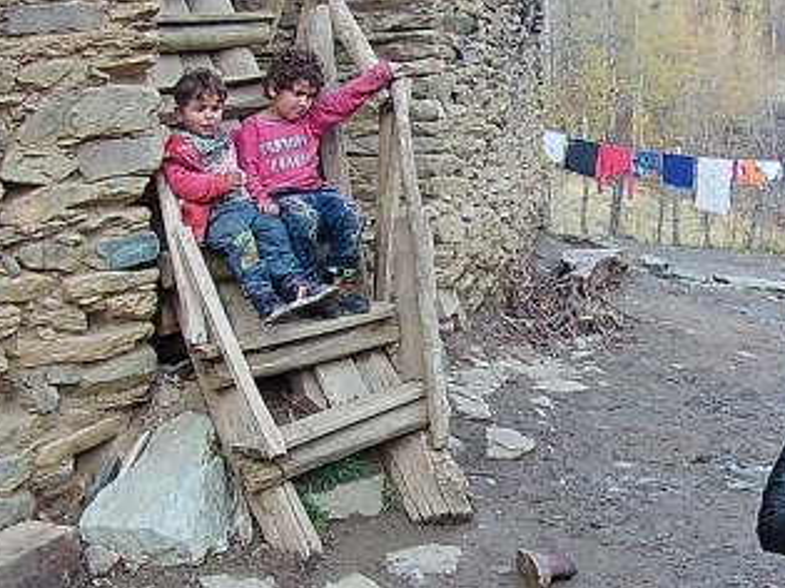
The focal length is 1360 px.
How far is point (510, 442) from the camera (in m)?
6.568
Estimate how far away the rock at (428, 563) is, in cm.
514.8
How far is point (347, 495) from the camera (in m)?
5.344
